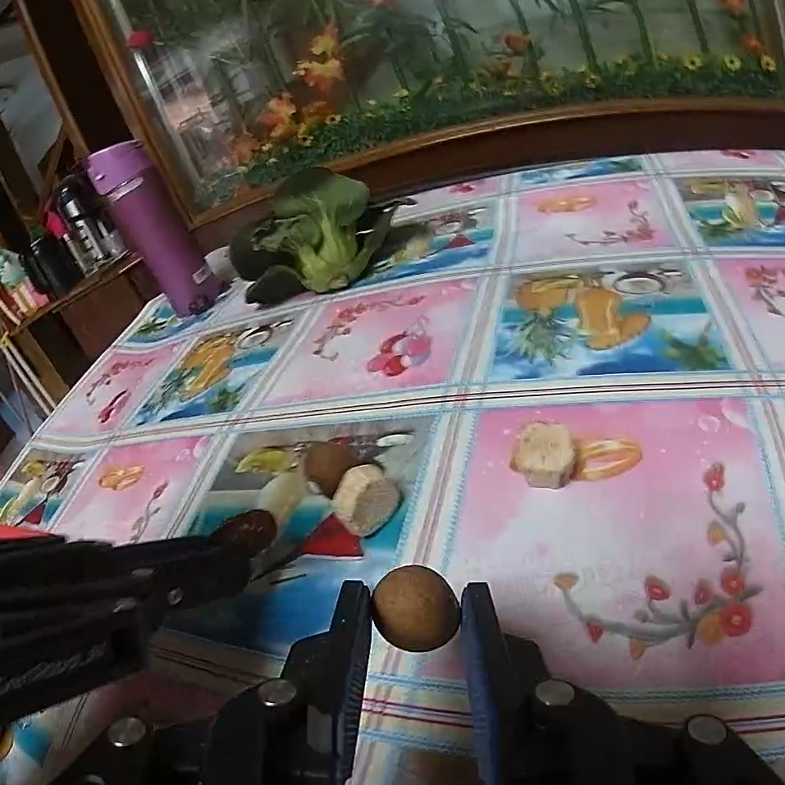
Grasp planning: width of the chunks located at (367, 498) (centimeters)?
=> Something like 2.7 centimeters.
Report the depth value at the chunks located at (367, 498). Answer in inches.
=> I'd say 7.6 inches.
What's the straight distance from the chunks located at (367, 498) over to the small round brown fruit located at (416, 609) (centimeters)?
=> It comes to 8.7 centimeters.
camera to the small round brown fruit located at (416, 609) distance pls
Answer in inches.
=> Estimated at 4.4 inches.
